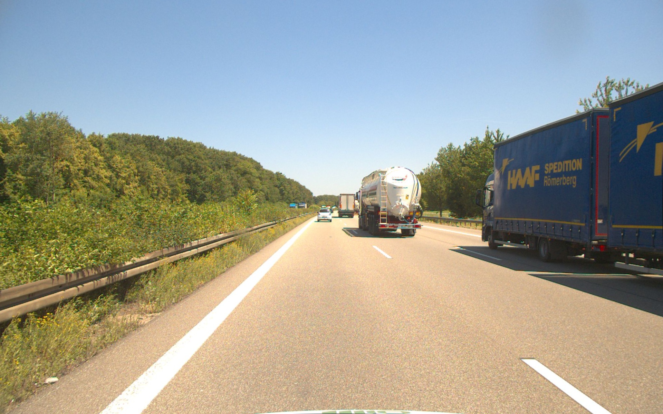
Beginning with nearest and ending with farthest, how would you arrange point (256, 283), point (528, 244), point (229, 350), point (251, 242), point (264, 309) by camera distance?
1. point (229, 350)
2. point (264, 309)
3. point (256, 283)
4. point (251, 242)
5. point (528, 244)

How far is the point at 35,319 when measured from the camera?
583cm

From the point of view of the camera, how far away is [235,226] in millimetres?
19603

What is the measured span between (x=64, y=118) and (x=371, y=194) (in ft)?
117

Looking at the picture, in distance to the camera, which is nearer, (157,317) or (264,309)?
(157,317)

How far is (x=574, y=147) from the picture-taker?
15.0 m

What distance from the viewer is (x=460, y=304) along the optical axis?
357 inches

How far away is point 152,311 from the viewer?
817 centimetres

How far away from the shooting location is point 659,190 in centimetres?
1123

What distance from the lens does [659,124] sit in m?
11.3

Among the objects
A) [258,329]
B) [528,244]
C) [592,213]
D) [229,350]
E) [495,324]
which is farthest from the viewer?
[528,244]

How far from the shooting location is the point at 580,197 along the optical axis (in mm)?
14653

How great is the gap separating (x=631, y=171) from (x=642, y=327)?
6.29 meters

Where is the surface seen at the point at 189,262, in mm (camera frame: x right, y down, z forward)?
(-3170, 1205, 11979)

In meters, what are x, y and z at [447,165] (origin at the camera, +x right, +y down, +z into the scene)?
(15.64, -5.12, 79.02)

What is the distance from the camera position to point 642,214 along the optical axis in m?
12.2

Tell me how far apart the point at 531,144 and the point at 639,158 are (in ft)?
20.2

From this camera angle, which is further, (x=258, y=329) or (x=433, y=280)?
(x=433, y=280)

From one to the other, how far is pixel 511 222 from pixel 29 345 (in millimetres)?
17075

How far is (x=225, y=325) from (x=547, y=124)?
12915 mm

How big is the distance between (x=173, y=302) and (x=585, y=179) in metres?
10.7

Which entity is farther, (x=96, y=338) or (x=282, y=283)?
(x=282, y=283)

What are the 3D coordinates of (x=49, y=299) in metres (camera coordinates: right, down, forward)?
(-3.12, 0.99, 6.04)
